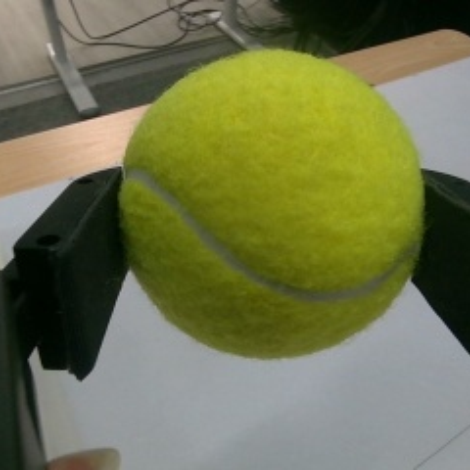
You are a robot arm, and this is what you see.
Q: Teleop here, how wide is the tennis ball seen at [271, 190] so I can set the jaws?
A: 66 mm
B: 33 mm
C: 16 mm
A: A
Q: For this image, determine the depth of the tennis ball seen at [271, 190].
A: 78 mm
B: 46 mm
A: A
